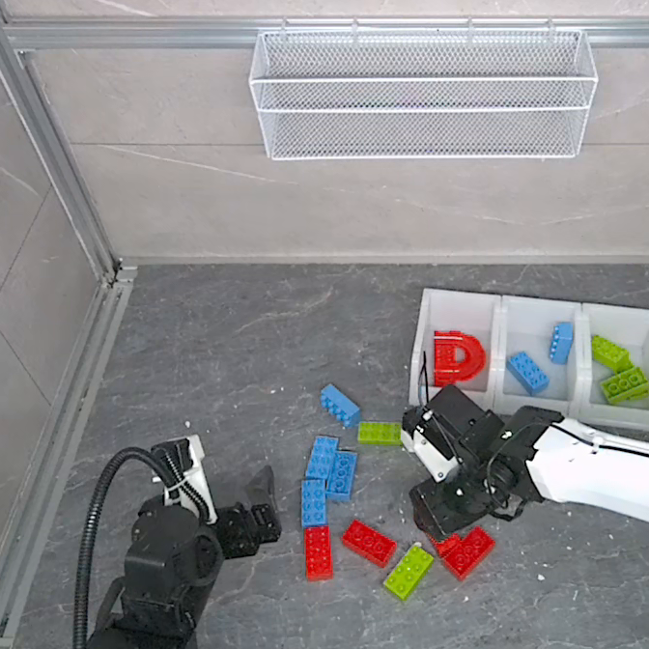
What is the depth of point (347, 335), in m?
1.133
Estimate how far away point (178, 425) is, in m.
1.027
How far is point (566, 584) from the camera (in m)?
0.876
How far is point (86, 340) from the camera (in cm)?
119.2
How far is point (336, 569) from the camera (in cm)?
89.0
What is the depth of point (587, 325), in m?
1.043
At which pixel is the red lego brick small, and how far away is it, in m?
(373, 545), 0.891 m
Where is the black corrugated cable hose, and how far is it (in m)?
(141, 453), 0.623 m
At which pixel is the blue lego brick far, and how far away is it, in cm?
(344, 409), 101.1 cm
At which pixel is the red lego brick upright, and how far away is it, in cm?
(319, 544), 89.4 cm
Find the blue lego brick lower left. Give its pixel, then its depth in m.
(315, 489), 0.939 m
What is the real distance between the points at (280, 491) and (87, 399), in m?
0.362
